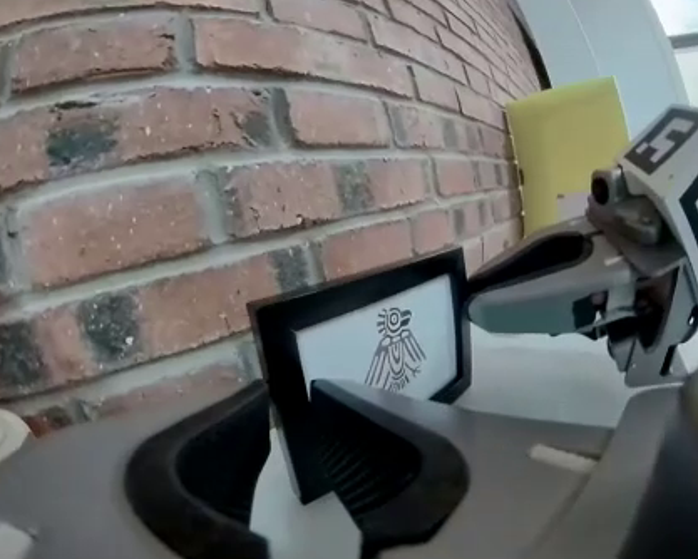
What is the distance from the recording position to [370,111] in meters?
0.208

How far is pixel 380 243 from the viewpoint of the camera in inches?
9.01

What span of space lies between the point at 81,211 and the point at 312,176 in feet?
0.496

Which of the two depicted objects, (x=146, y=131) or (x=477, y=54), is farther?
(x=477, y=54)

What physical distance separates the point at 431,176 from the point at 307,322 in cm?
24.1

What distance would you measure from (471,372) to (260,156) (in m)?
0.223

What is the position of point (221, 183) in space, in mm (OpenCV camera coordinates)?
(-76, -59, 133)

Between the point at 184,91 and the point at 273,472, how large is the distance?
25.2 centimetres

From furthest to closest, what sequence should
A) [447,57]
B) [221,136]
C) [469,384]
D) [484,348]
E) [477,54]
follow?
[477,54]
[447,57]
[484,348]
[469,384]
[221,136]

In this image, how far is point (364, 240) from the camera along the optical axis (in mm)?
215

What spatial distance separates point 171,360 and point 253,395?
82mm

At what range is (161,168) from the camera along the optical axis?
108 mm

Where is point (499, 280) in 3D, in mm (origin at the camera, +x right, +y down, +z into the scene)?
(113, 2, 185)

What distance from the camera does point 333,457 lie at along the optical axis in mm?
91

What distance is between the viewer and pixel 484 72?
0.413 m

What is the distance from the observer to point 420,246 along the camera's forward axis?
271 mm

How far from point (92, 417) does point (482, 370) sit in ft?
0.935

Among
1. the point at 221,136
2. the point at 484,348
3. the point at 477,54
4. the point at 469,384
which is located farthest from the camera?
the point at 477,54

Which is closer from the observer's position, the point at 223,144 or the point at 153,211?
the point at 153,211

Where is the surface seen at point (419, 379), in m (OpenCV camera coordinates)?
(0.044, 0.060, 0.152)

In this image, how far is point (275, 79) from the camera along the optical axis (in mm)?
145

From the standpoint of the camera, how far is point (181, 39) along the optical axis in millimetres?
97
